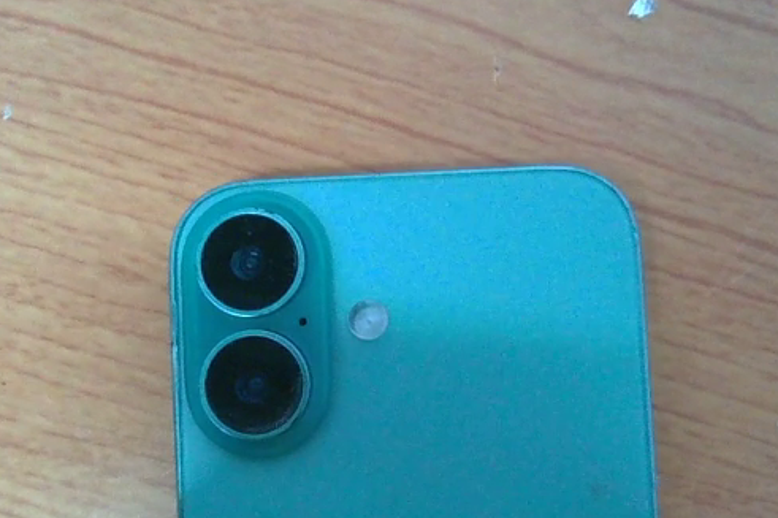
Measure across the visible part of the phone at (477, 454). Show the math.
Actual span: about 6.9 cm
Opposite edges: (178, 468), (652, 447)
Apparent span = sqrt((652 - 178)^2 + (468 - 447)^2) = 474 px
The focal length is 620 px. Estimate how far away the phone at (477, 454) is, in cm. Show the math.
Depth = focal length * actual span / apparent span = 620 * 6.9 / 474 = 9.0 cm
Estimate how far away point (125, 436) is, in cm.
9.9
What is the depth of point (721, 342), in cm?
9.9
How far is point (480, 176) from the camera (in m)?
0.094
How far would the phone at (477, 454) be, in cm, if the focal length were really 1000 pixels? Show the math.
Depth = focal length * actual span / apparent span = 1000 * 6.9 / 474 = 14.6 cm
